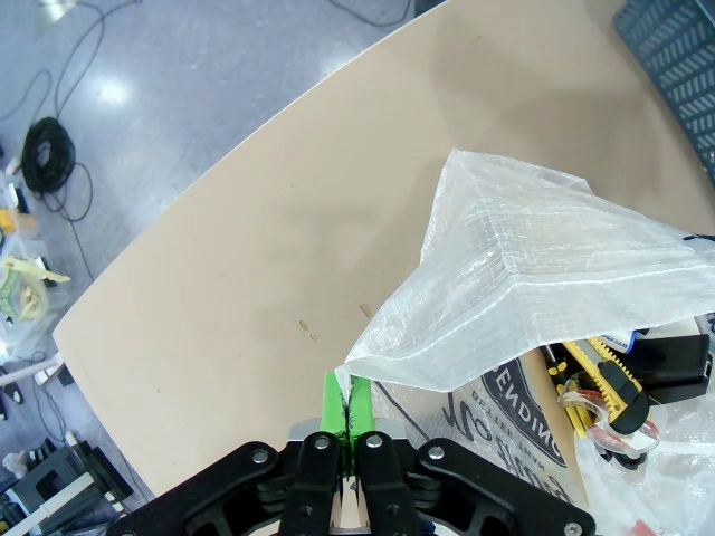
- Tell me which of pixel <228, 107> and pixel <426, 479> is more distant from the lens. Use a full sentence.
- From the camera's viewpoint, the farther of pixel <228, 107> and pixel <426, 479> is pixel <228, 107>.
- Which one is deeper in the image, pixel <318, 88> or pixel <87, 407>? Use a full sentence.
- When pixel <87, 407> and pixel <318, 88> are compared by camera distance, the farther is pixel <87, 407>.
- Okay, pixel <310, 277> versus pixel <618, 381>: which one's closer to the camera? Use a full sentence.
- Of pixel <310, 277> and pixel <618, 381>, nearest the camera position is pixel <618, 381>.
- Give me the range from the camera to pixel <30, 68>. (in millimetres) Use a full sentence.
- Looking through the camera, pixel <30, 68> is about 1381 millimetres away.
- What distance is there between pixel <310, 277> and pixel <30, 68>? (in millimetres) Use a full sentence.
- The distance of pixel <310, 277> from pixel <30, 68> is about 2156 millimetres.
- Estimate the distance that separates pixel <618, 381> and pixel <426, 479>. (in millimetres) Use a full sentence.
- The distance separating pixel <618, 381> and pixel <426, 479> is roughly 191 millimetres.
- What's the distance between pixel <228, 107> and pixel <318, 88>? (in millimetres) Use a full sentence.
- Pixel <228, 107> and pixel <318, 88> are 1052 millimetres apart.
